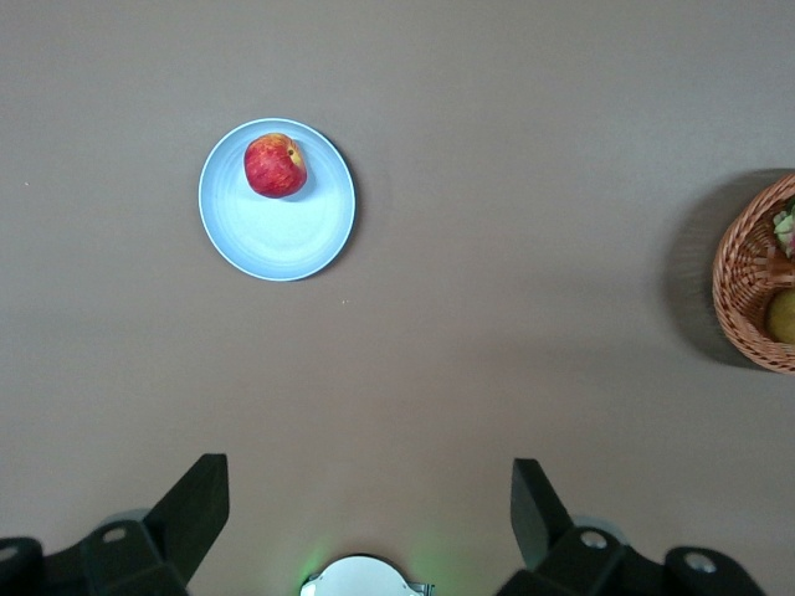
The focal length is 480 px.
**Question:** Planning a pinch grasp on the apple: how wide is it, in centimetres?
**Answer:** Something like 6.6 cm.

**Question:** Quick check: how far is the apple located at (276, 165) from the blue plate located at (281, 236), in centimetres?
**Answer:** Around 13.0 cm.

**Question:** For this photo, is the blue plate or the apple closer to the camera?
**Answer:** The apple is in front.

